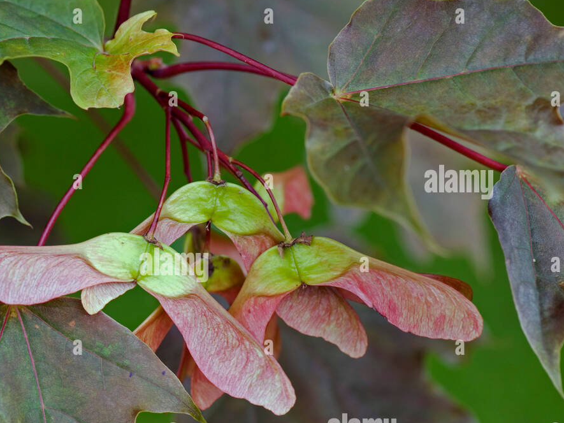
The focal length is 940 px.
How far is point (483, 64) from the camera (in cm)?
20.2
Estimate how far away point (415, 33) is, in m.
0.204
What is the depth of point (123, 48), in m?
0.204
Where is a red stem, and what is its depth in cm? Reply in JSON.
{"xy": [91, 162], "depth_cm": 21.3}
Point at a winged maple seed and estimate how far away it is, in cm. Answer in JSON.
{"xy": [118, 278], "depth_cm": 19.4}
